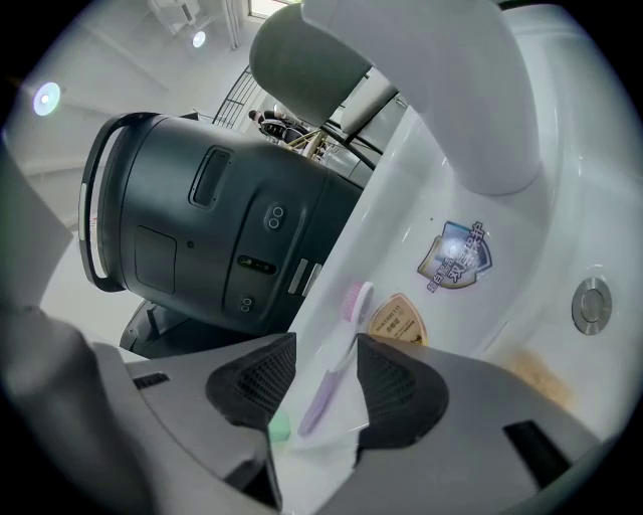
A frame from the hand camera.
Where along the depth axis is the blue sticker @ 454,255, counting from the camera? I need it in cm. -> 6.8 cm
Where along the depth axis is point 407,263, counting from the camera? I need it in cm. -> 9.1 cm
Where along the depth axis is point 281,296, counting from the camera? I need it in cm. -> 37.0 cm
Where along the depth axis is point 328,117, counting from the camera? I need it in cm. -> 39.6 cm
